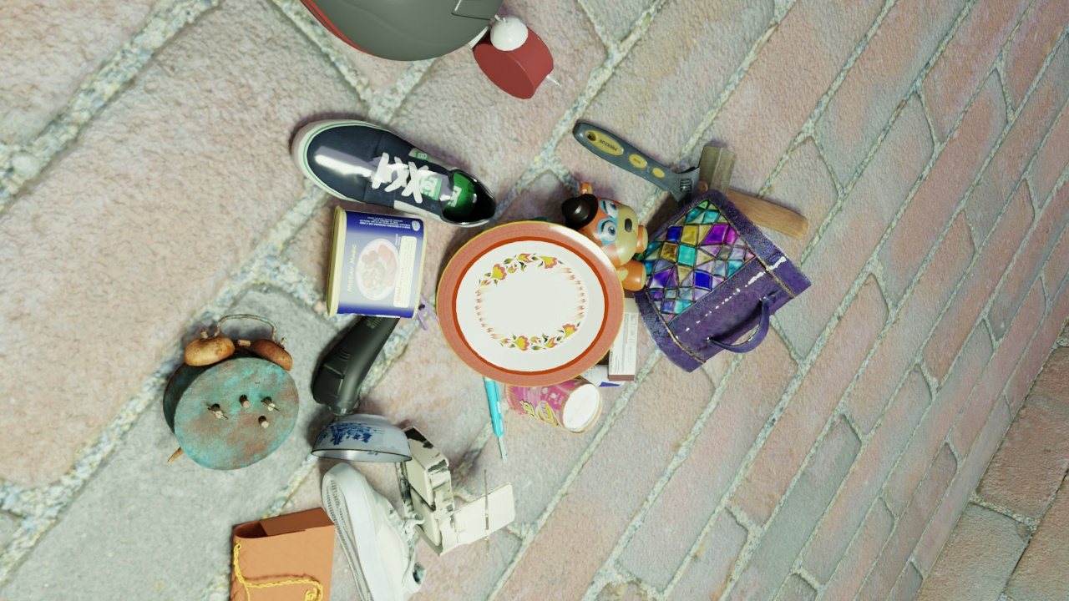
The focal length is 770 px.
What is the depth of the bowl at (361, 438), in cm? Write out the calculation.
Edges: (312, 447), (411, 452)
Physical size ≈ 11.2 cm
Size in pixels = √((411 - 312)² + (452 - 447)²) = 99 px
Distance = focal length × physical size / size in pixels = 770 × 11.2 / 99 = 87.1 cm
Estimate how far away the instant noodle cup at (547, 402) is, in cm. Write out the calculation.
Edges: (509, 407), (602, 396)
Physical size ≈ 12.5 cm
Size in pixels = √((602 - 509)² + (407 - 396)²) = 94 px
Distance = focal length × physical size / size in pixels = 770 × 12.5 / 94 = 102.4 cm
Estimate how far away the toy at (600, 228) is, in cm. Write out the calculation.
Edges: (566, 199), (644, 285)
Physical size ≈ 15.5 cm
Size in pixels = √((644 - 566)² + (285 - 199)²) = 116 px
Distance = focal length × physical size / size in pixels = 770 × 15.5 / 116 = 102.9 cm
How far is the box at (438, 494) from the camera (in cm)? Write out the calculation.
Edges: (397, 466), (502, 528)
Physical size ≈ 14.6 cm
Size in pixels = √((502 - 397)² + (528 - 466)²) = 122 px
Distance = focal length × physical size / size in pixels = 770 × 14.6 / 122 = 92.1 cm
